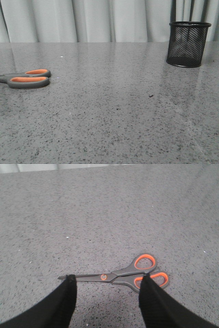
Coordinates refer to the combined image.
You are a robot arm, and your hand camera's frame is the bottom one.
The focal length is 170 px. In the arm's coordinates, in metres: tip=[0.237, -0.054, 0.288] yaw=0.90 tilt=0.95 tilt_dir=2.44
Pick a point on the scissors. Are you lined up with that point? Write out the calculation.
Scissors: at (118, 275)
Spot straight below the gripper: (98, 324)
Offset right in the image ≈ 0.031 m
Offset up in the image ≈ 0.080 m
Image right, in the arm's axes = (cos(yaw), sin(yaw)) = (cos(0.90), sin(0.90)) = (0.622, 0.783)
Image up, in the arm's axes = (-sin(yaw), cos(yaw)) = (-0.783, 0.622)
Move = offset right × image right + offset up × image up = 0.031 × (0.622, 0.783) + 0.080 × (-0.783, 0.622) = (-0.043, 0.074) m
New position = tip + move = (0.237, -0.054) + (-0.043, 0.074) = (0.194, 0.020) m
Distance to move = √((-0.043)² + 0.074²) = 0.086 m
Lined up (within 0.02 m)? 0.086 ≥ 0.02, so no
